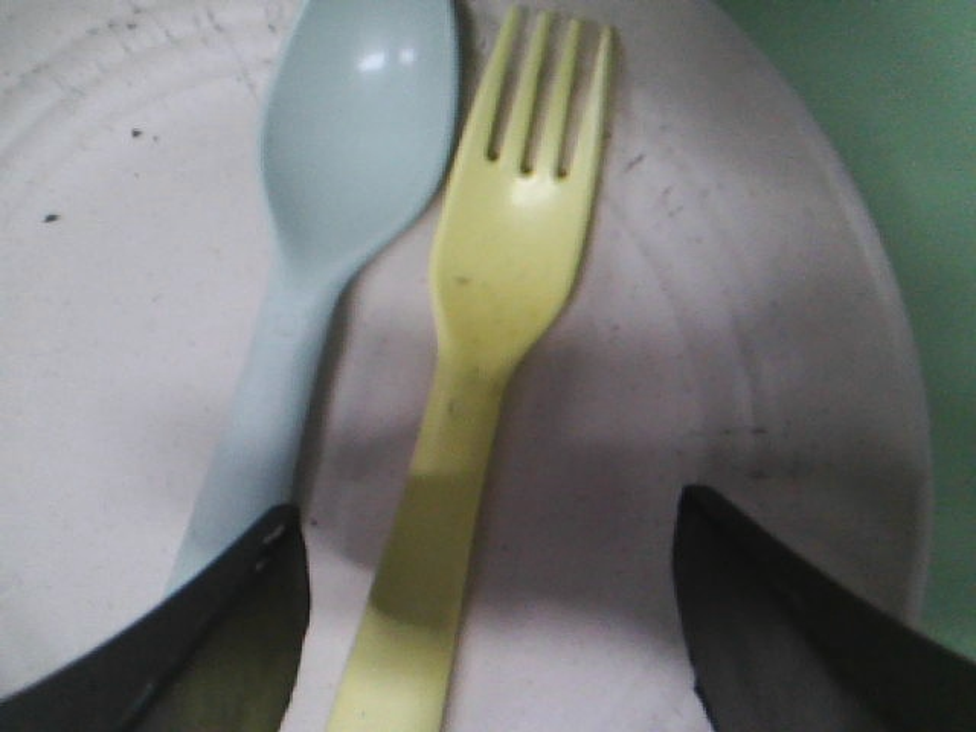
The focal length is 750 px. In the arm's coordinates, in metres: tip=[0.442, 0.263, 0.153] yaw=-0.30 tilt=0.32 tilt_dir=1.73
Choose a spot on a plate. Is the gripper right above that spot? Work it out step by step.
Plate: pixel (729, 349)
Spot straight below the gripper: (516, 518)
Error right in the picture: about 0.037 m
Error up in the picture: about 0.030 m
Picture right, in the arm's axes = (cos(yaw), sin(yaw)) = (cos(-0.30), sin(-0.30)) = (0.955, -0.296)
Picture up, in the arm's axes = (-sin(yaw), cos(yaw)) = (0.296, 0.955)
Move = error right * picture right + error up * picture up = 0.037 * (0.955, -0.296) + 0.030 * (0.296, 0.955) = (0.044, 0.018) m
New position = tip + move = (0.442, 0.263) + (0.044, 0.018) = (0.486, 0.281) m
Distance to move = sqrt(0.044^2 + 0.018^2) = 0.048 m
Lined up (within 0.02 m)? 0.048 >= 0.02, so no
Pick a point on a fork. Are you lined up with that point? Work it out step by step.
Fork: pixel (507, 255)
Spot straight below the gripper: (516, 518)
Error right in the picture: about 0.000 m
Error up in the picture: about 0.047 m
Picture right, in the arm's axes = (cos(yaw), sin(yaw)) = (cos(-0.30), sin(-0.30)) = (0.955, -0.296)
Picture up, in the arm's axes = (-sin(yaw), cos(yaw)) = (0.296, 0.955)
Move = error right * picture right + error up * picture up = 0.000 * (0.955, -0.296) + 0.047 * (0.296, 0.955) = (0.014, 0.045) m
New position = tip + move = (0.442, 0.263) + (0.014, 0.045) = (0.456, 0.308) m
Distance to move = sqrt(0.014^2 + 0.045^2) = 0.047 m
Lined up (within 0.02 m)? 0.047 >= 0.02, so no
